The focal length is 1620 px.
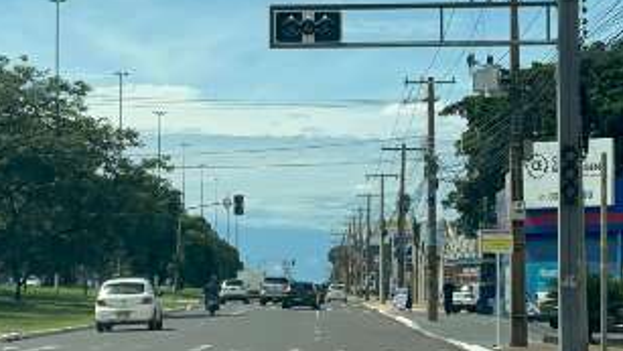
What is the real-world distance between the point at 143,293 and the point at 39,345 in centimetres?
1095

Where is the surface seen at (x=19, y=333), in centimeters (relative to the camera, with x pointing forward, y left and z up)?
(4598, 835, -453)

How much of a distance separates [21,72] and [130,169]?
7492 millimetres

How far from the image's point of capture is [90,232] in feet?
247

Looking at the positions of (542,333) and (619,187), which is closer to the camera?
(542,333)

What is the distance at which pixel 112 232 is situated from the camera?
7789 centimetres

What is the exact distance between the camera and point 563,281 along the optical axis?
2993 cm

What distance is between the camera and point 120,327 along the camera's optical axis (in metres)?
54.0

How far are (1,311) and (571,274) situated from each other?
39362 millimetres

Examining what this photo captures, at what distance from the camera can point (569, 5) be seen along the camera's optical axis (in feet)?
98.5

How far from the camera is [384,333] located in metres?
51.6

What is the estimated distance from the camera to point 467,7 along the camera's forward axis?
98.0ft

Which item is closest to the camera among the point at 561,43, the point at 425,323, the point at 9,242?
the point at 561,43

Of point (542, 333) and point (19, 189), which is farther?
point (19, 189)

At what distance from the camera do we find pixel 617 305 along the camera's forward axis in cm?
4282

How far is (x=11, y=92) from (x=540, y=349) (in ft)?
125

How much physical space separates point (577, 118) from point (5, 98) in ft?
145

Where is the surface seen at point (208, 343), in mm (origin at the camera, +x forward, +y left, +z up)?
(40104, 2567, -4173)

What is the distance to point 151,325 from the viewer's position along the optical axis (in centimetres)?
5153

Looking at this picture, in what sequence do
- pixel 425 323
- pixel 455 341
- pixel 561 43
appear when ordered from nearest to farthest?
pixel 561 43, pixel 455 341, pixel 425 323

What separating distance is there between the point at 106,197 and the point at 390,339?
98.1 feet

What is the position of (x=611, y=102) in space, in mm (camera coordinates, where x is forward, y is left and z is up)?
(75682, -13882, 3396)

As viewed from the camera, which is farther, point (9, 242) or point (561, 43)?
point (9, 242)
